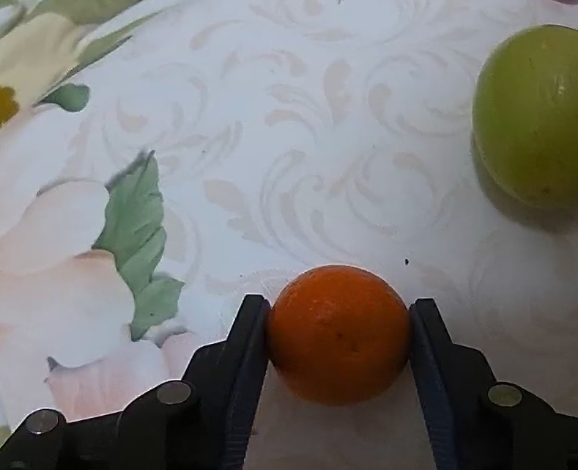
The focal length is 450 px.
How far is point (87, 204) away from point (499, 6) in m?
0.194

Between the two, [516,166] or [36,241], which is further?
[36,241]

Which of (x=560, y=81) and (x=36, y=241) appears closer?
(x=560, y=81)

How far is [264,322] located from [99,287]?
7.7 cm

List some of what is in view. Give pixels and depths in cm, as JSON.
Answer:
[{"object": "small orange", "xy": [336, 333], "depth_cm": 10.2}]

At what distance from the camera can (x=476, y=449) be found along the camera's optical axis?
68mm

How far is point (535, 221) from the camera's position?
5.13 inches

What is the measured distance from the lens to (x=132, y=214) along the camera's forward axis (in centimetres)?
16.3

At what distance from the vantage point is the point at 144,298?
150 millimetres

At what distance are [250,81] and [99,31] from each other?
1.401 feet

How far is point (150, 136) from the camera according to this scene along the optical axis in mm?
174

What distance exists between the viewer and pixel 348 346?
0.102 metres

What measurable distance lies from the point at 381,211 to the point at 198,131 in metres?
0.077

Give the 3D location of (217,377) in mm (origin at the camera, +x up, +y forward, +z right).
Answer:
(-30, 90, -15)

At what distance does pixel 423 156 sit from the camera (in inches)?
5.77

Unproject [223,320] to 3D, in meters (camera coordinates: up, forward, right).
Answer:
(-0.027, 0.142, -0.021)

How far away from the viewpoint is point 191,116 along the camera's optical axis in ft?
0.567
